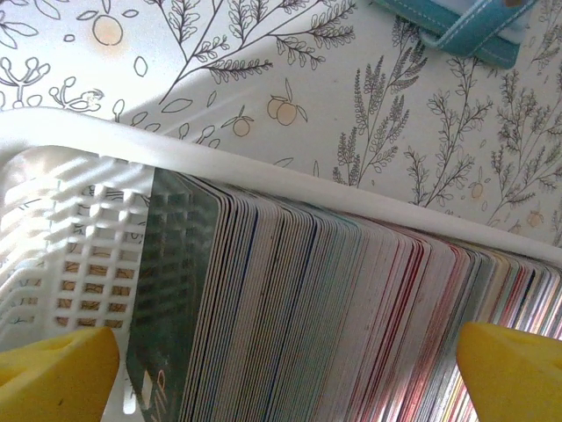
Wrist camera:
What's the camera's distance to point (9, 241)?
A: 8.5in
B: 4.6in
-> B
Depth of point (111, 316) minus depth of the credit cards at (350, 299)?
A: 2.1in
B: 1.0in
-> B
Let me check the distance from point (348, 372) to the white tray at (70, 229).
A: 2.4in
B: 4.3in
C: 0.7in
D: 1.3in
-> B
